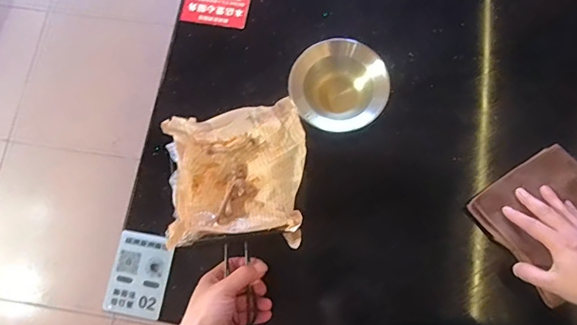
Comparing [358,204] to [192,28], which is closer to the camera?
[192,28]

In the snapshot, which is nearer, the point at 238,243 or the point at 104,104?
the point at 238,243

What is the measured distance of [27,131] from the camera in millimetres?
1457

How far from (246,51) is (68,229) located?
1.033m

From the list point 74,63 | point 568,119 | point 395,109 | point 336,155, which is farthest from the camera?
point 74,63

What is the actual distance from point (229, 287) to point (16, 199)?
121.6 cm

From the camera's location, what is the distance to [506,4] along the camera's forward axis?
1279mm

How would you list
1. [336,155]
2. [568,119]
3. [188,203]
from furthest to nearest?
[568,119]
[336,155]
[188,203]

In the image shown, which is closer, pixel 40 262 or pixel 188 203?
pixel 188 203

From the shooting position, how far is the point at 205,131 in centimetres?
56.8

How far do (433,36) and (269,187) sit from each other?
1.190ft

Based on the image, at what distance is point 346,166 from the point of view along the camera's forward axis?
3.469ft

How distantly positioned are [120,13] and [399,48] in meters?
1.202

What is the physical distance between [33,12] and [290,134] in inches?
56.76

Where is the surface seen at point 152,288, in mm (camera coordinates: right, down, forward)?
(-188, 173, 601)

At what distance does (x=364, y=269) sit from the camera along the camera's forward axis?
1.086 meters

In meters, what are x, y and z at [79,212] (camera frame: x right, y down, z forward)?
(-0.675, 0.161, 1.416)

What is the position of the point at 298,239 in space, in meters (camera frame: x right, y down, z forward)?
(0.013, 0.094, 0.530)

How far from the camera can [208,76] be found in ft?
2.269

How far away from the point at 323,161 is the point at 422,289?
378 millimetres

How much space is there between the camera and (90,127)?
1452 millimetres

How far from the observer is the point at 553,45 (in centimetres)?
125.7

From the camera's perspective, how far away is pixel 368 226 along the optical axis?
3.495 feet
